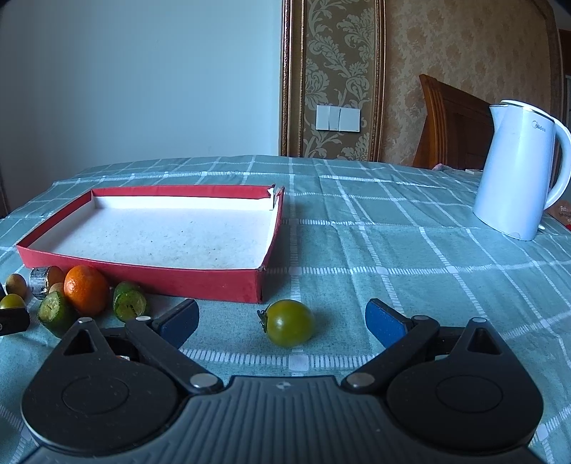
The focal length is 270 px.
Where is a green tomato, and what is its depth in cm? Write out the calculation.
Pixel: (288, 323)
Opposite edges: (266, 333), (311, 312)
Apparent size = √((311 - 266)² + (333 - 312)²) = 50 px
Physical size ≈ 3.2 cm
Depth = focal length × physical size / apparent size = 270 × 3.2 / 50 = 17.3 cm
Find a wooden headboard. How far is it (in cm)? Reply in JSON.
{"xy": [456, 136], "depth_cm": 94.3}
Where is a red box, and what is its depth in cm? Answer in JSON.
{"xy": [124, 232], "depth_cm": 29.7}
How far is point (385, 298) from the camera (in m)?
0.215
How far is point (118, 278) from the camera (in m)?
0.196
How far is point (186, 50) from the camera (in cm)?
68.3
